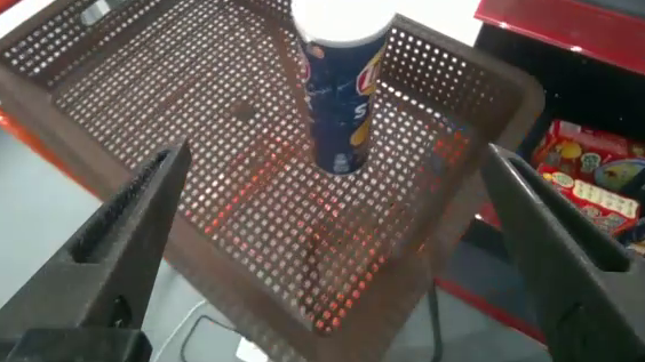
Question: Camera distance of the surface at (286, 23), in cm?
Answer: 50.9

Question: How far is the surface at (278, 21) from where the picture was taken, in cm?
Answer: 51.3

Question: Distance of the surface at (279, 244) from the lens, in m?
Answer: 0.411

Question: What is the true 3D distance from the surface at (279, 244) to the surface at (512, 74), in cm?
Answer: 30.1

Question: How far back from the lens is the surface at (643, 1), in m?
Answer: 0.364

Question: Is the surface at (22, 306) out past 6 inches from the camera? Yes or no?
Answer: No.

